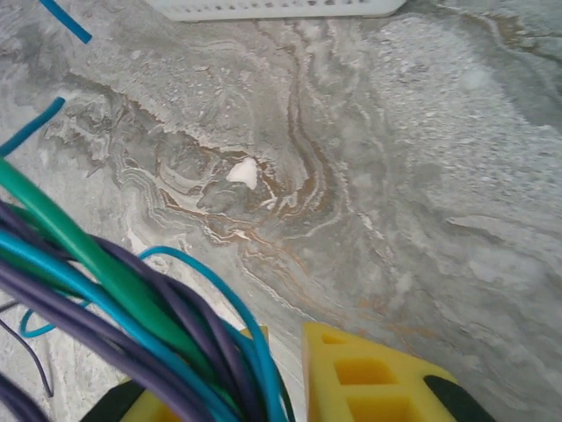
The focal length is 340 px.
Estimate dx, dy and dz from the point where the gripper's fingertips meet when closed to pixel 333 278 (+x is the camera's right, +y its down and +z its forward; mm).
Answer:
(22, -5, 62)

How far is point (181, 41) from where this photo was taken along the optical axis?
271 mm

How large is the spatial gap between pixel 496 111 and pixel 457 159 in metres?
0.029

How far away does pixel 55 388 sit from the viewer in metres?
0.190

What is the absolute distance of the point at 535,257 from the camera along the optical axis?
0.128 m

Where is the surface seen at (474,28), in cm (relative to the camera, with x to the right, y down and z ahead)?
(9.9, -9.4, 17.5)

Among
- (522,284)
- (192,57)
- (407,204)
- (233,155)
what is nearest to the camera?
(522,284)

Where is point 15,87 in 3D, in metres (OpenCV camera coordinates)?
(-0.280, -0.130, 0.356)

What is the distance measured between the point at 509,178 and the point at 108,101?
285 millimetres

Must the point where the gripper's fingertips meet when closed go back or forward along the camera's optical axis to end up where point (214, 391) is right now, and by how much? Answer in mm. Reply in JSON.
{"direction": "back", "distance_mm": 35}

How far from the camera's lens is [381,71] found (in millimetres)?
187

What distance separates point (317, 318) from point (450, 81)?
0.434ft

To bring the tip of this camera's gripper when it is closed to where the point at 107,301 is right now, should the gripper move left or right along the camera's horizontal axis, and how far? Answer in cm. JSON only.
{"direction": "left", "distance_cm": 2.9}

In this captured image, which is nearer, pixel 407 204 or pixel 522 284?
pixel 522 284

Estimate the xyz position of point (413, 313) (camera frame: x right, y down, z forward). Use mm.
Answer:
(53, 41, 137)

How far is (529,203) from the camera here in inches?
5.35

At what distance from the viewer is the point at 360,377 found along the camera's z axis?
73 millimetres

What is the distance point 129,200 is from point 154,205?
0.076ft

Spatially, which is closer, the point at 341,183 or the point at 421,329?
the point at 421,329

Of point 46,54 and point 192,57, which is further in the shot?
point 46,54

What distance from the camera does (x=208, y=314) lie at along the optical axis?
0.064 metres

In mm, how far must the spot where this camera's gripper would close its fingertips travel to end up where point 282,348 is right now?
63

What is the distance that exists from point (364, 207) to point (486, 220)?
5.0 cm

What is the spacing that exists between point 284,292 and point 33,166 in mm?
255

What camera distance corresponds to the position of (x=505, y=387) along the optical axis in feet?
0.386

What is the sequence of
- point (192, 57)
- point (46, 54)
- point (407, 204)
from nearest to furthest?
point (407, 204)
point (192, 57)
point (46, 54)

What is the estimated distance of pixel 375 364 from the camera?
0.234 feet
